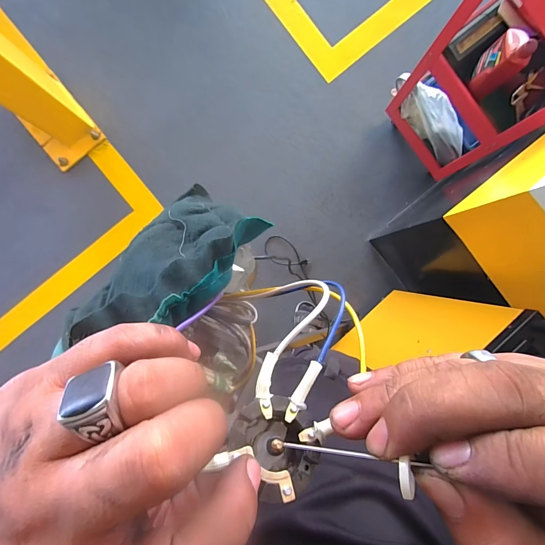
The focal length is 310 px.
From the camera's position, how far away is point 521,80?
0.873 meters

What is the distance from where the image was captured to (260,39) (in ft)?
4.386

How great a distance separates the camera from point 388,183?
130.2 cm

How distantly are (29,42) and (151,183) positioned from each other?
0.687m

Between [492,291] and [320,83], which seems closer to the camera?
[492,291]

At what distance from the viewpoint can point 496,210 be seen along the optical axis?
571mm

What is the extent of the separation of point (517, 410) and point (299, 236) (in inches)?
49.38

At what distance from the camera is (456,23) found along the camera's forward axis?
0.780m

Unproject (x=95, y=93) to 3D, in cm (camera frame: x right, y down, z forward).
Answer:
(-73.0, -73.4, 135.7)

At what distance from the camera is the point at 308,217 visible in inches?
51.93

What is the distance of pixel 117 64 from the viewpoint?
1.368 metres

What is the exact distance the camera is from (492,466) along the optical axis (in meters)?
0.083

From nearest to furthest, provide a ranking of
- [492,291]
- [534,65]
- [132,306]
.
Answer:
[132,306] → [492,291] → [534,65]

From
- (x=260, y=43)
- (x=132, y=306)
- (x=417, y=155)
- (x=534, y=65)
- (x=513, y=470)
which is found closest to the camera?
(x=513, y=470)

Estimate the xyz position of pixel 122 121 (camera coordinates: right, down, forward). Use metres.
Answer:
(-0.619, -0.623, 1.354)

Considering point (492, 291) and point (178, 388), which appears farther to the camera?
point (492, 291)

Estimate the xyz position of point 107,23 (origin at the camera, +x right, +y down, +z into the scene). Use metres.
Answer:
(-0.668, -1.006, 1.348)

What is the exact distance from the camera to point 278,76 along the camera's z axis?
4.401 ft

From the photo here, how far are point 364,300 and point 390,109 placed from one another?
0.734 m

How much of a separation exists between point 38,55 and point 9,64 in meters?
0.317

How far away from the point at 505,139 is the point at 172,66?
4.190ft

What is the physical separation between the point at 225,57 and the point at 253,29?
6.19 inches
